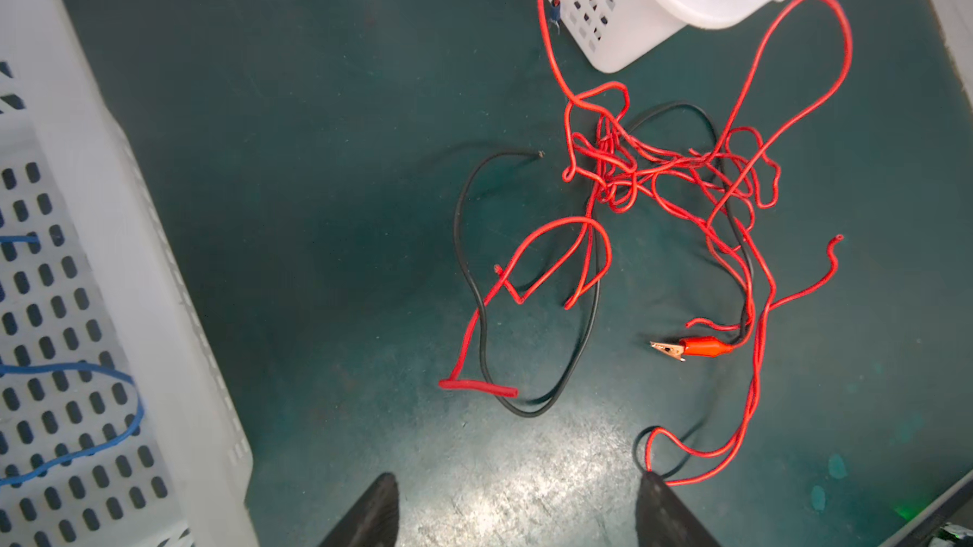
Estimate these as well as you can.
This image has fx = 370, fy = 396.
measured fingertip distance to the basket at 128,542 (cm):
20.8
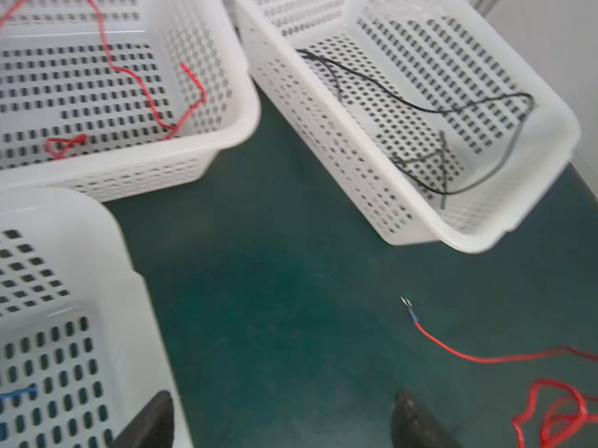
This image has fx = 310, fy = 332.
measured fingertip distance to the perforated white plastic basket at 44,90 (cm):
36.4
